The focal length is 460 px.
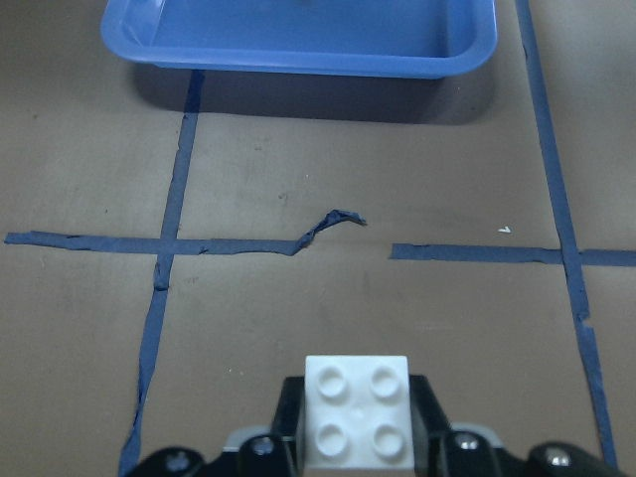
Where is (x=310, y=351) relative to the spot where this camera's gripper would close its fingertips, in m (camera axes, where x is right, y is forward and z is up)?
(-0.017, 0.094, -0.004)

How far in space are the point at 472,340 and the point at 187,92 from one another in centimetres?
25.0

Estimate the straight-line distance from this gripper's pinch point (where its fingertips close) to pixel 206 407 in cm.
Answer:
11.5

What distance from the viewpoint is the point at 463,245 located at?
0.276m

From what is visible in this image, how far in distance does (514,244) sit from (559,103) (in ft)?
0.376

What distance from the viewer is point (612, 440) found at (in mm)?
231

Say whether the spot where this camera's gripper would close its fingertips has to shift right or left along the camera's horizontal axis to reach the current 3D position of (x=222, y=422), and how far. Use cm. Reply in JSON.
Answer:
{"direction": "left", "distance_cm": 6.3}

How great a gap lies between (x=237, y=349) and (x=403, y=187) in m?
0.141

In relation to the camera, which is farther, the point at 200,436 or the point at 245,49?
the point at 245,49

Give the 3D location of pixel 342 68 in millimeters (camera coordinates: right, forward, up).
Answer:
(14, 290, 107)

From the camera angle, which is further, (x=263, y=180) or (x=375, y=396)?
(x=263, y=180)

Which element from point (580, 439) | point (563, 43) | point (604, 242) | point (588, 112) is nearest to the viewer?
point (580, 439)

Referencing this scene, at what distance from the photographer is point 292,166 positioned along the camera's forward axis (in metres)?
0.301

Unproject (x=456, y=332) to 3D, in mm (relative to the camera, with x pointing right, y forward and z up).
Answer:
(75, 256, -52)

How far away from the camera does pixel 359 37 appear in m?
0.345

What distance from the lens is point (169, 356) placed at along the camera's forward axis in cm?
25.5

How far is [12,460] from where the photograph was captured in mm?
236

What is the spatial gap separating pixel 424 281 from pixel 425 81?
148mm

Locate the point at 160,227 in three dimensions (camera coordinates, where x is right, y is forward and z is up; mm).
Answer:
(-99, 287, 7)

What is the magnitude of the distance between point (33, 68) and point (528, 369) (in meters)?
0.393

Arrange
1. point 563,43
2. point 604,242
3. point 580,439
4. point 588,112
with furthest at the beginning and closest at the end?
point 563,43 → point 588,112 → point 604,242 → point 580,439

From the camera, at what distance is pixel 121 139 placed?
0.314 meters

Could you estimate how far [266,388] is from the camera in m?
0.247

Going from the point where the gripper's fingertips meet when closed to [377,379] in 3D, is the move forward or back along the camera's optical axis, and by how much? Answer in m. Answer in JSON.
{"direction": "back", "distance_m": 0.021}

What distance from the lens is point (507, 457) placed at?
114 millimetres

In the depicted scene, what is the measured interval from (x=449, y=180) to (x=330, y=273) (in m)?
0.098

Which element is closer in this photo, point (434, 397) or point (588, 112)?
point (434, 397)
